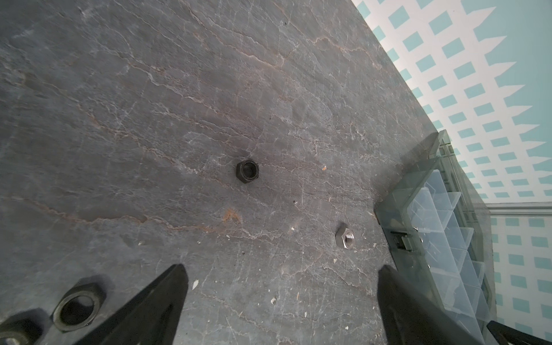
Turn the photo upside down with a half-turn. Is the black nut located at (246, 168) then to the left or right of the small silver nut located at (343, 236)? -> right
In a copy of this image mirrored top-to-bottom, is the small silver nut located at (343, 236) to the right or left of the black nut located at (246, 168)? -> right
